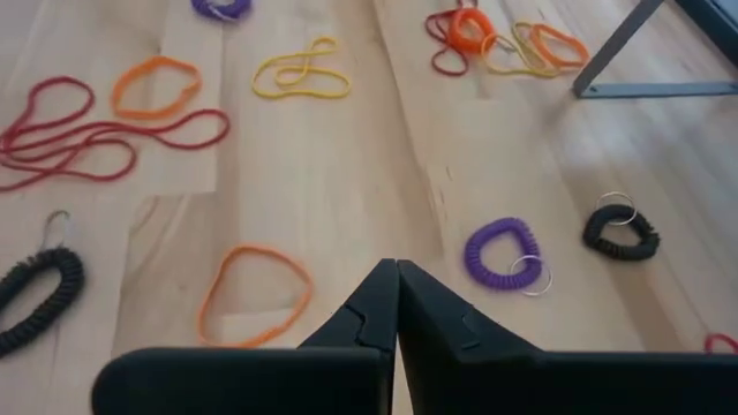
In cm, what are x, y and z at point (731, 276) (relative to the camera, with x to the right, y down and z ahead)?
(25.9, 4.7, 26.2)

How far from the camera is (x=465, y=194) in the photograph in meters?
0.26

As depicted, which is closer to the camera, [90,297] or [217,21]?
[90,297]

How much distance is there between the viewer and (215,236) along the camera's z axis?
221mm

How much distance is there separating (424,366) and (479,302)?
0.536 ft

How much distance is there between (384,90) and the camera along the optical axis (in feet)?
1.00

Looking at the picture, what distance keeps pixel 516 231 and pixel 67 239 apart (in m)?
0.27

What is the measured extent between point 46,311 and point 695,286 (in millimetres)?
391

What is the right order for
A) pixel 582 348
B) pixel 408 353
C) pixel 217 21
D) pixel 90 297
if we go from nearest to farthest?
pixel 408 353 < pixel 90 297 < pixel 582 348 < pixel 217 21

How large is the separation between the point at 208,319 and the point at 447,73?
0.884ft

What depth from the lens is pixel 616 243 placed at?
25.7cm

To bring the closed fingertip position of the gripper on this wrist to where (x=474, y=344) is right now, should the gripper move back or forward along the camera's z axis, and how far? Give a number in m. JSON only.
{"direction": "back", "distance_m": 0.049}

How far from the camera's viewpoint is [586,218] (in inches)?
10.59

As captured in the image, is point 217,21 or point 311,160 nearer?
point 311,160

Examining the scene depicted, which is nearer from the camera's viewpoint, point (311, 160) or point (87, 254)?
point (87, 254)

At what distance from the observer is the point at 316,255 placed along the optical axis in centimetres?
22.5

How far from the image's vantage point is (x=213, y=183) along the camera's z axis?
0.783ft

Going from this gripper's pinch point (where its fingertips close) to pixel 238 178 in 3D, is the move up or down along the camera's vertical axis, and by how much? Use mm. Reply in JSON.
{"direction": "up", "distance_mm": 39}

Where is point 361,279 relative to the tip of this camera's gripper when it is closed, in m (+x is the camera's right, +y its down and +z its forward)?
(-0.013, 0.023, 0.112)

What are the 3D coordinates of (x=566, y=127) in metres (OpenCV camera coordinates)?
(0.171, -0.070, 0.314)

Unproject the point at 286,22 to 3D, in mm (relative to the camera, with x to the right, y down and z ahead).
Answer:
(-70, -166, 328)

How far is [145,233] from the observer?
0.22 metres

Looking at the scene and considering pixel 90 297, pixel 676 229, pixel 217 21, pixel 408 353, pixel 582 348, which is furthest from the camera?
pixel 217 21

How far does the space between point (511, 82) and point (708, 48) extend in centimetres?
27.2

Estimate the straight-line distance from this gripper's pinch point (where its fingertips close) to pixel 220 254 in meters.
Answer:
0.14

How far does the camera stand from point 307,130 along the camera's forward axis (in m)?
0.27

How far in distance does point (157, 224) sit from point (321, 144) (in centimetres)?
11.7
